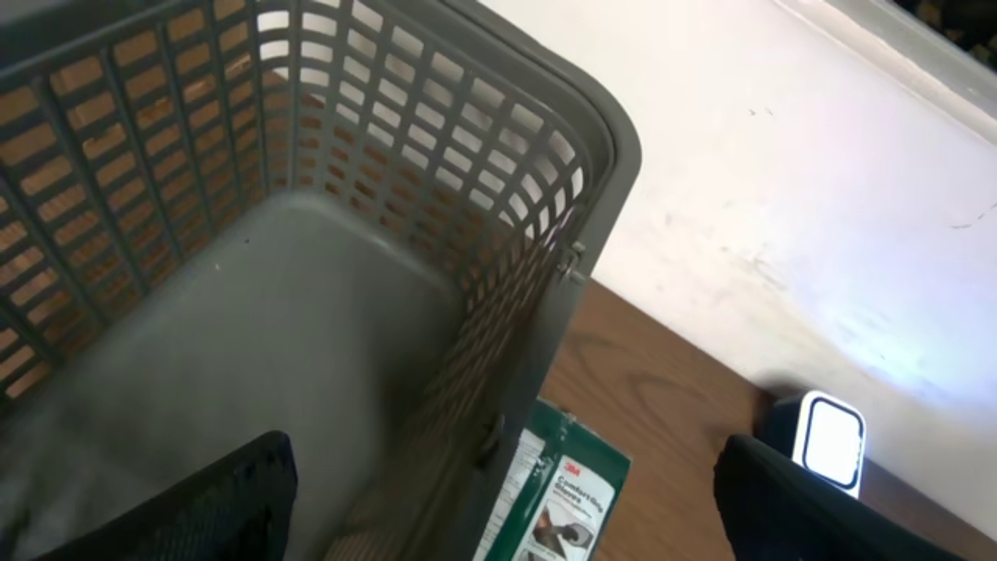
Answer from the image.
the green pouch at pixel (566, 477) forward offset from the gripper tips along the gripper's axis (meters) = 0.270
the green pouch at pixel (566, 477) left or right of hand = right
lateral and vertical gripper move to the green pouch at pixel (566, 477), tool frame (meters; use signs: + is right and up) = (0.059, -0.298)
